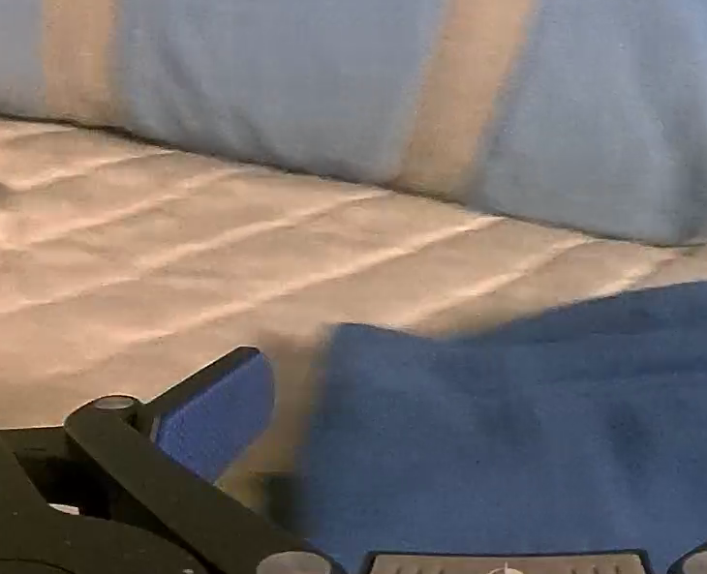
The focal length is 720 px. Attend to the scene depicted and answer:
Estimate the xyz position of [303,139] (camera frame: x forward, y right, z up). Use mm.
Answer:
(362, -27, 74)

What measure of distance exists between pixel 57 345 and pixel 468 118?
220 mm

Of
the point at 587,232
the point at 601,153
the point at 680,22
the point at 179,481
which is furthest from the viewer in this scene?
the point at 587,232

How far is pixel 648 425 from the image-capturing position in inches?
9.10

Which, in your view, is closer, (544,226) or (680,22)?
(680,22)

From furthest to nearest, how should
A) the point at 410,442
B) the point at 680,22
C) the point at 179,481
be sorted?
the point at 680,22, the point at 410,442, the point at 179,481

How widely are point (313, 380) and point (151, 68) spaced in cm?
16.9

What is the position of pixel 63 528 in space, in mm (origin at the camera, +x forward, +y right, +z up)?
(72, -33, -27)

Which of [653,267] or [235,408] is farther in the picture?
[653,267]

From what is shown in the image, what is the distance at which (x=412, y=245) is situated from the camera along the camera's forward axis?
1.211 feet

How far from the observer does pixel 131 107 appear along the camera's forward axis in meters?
0.355

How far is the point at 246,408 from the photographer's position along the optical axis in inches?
5.03

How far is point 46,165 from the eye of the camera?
36.0cm

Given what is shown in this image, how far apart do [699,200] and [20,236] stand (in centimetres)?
35.6

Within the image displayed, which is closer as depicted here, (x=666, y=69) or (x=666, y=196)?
(x=666, y=69)

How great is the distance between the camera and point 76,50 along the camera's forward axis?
327 millimetres

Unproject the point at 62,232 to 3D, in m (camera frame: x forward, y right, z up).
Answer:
(0.336, -0.146, 0.023)

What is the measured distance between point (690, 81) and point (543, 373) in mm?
181

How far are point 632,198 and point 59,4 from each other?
0.315 meters

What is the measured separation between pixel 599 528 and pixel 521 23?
0.740ft

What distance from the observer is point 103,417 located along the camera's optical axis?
0.324ft

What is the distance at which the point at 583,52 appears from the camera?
31.7cm

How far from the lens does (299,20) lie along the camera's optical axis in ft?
1.036
